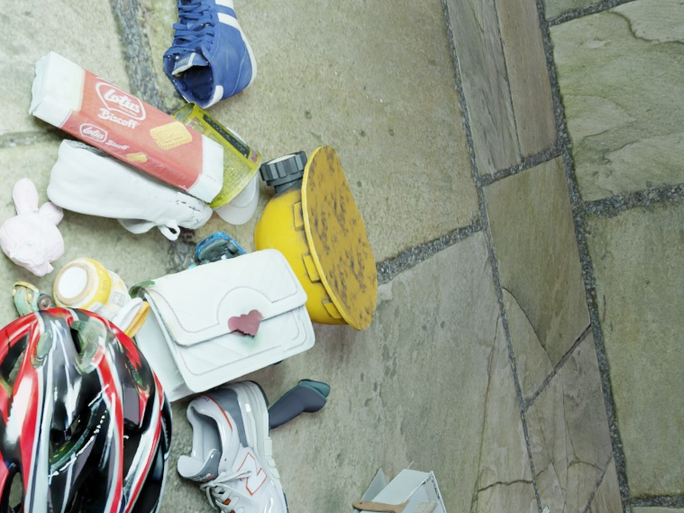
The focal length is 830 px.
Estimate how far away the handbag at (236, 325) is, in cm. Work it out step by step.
Edges: (139, 346), (306, 293)
Actual span across the view ≈ 20.5 cm
Span in the image = √((306 − 139)² + (346 − 293)²) = 175 px
Distance from the camera = focal length × actual span / span in the image = 830 × 20.5 / 175 = 97.2 cm
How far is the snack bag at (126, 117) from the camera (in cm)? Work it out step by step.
Edges: (33, 79), (222, 176)
Actual span across the view ≈ 22.9 cm
Span in the image = √((222 − 33)² + (176 − 79)²) = 212 px
Distance from the camera = focal length × actual span / span in the image = 830 × 22.9 / 212 = 89.7 cm
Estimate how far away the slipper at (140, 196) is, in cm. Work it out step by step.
Edges: (53, 165), (200, 227)
Actual span across the view ≈ 17.7 cm
Span in the image = √((200 − 53)² + (227 − 165)²) = 160 px
Distance from the camera = focal length × actual span / span in the image = 830 × 17.7 / 160 = 91.8 cm
